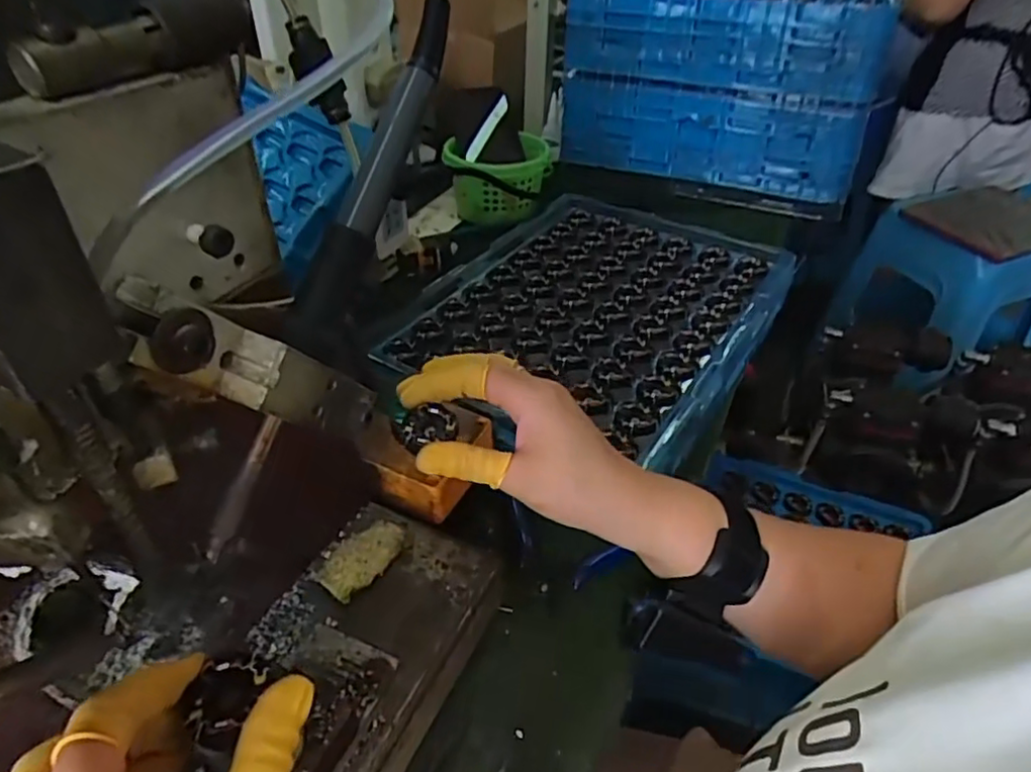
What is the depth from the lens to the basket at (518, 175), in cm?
78.0
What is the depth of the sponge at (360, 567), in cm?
36.2
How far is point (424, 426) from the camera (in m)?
0.360
